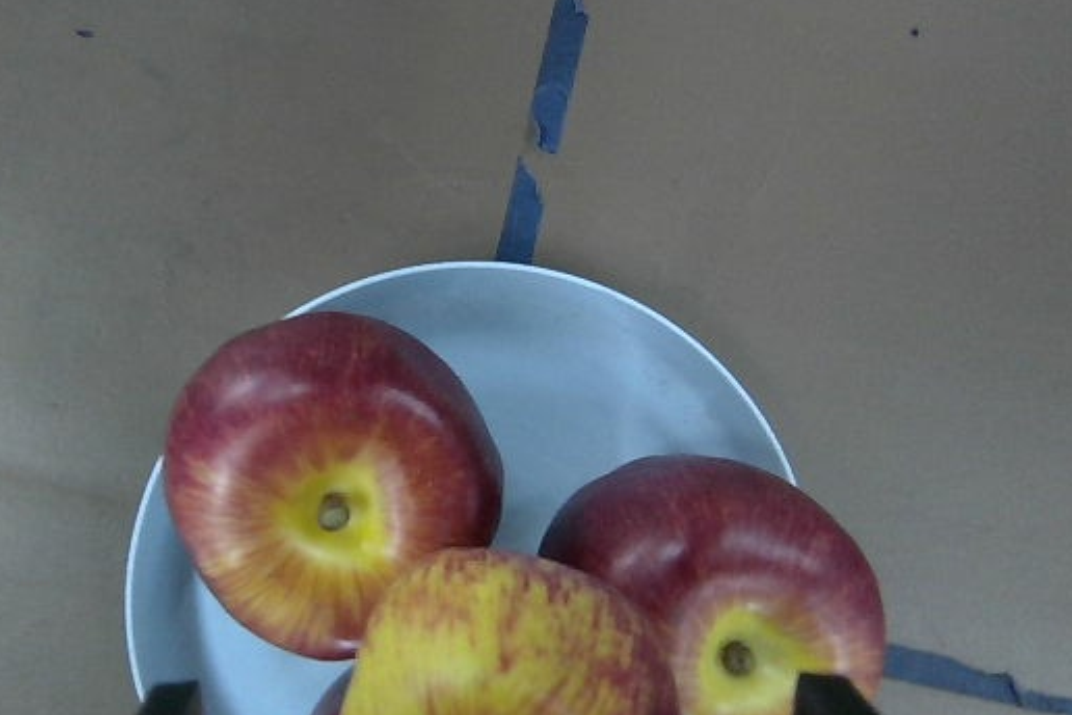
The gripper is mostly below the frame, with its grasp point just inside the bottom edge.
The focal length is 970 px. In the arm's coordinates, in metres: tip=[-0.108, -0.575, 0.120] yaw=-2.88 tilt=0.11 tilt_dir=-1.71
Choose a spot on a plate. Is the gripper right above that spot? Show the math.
Plate: pixel (586, 383)
Spot straight below the gripper: (493, 704)
Error right in the image ≈ 0.037 m
Error up in the image ≈ 0.050 m
Image right, in the arm's axes = (cos(yaw), sin(yaw)) = (cos(-2.88), sin(-2.88)) = (-0.966, -0.259)
Image up, in the arm's axes = (-sin(yaw), cos(yaw)) = (0.259, -0.966)
Move = error right × image right + error up × image up = 0.037 × (-0.966, -0.259) + 0.050 × (0.259, -0.966) = (-0.023, -0.058) m
Target = tip + move = (-0.108, -0.575) + (-0.023, -0.058) = (-0.131, -0.633) m
Distance to move = √((-0.023)² + (-0.058)²) = 0.062 m
Lined up (within 0.02 m)? 0.062 ≥ 0.02, so no
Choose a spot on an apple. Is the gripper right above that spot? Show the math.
Apple: pixel (331, 456)
Spot straight below the gripper: (493, 704)
Error right in the image ≈ -0.029 m
Error up in the image ≈ 0.038 m
Image right, in the arm's axes = (cos(yaw), sin(yaw)) = (cos(-2.88), sin(-2.88)) = (-0.966, -0.259)
Image up, in the arm's axes = (-sin(yaw), cos(yaw)) = (0.259, -0.966)
Move = error right × image right + error up × image up = -0.029 × (-0.966, -0.259) + 0.038 × (0.259, -0.966) = (0.038, -0.029) m
Target = tip + move = (-0.108, -0.575) + (0.038, -0.029) = (-0.070, -0.604) m
Distance to move = √(0.038² + (-0.029)²) = 0.048 m
Lined up (within 0.02 m)? 0.048 ≥ 0.02, so no
